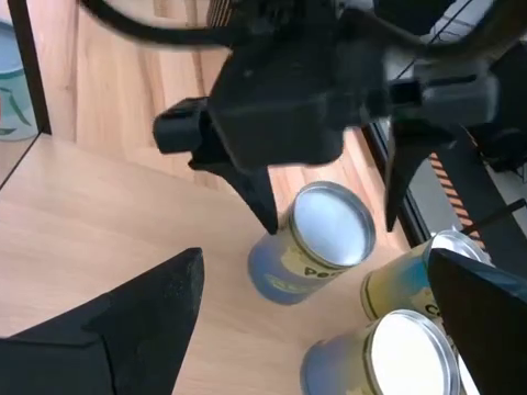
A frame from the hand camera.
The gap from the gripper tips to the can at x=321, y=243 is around 13 cm.
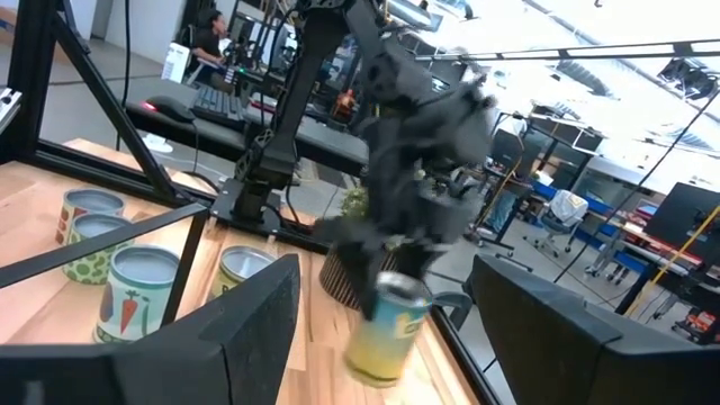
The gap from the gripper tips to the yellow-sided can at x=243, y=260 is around 32 cm.
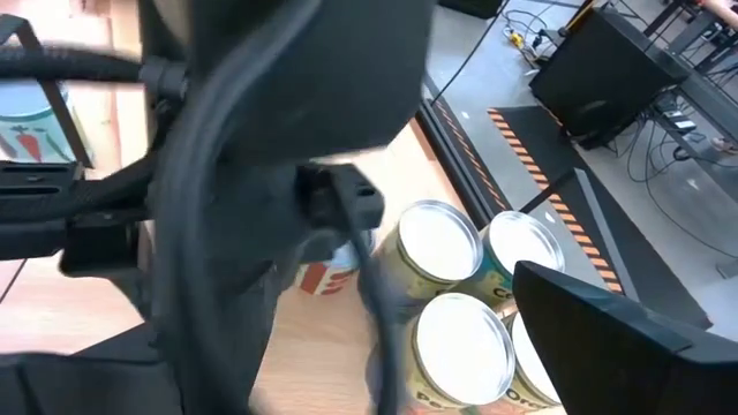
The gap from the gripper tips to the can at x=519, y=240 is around 22 cm.
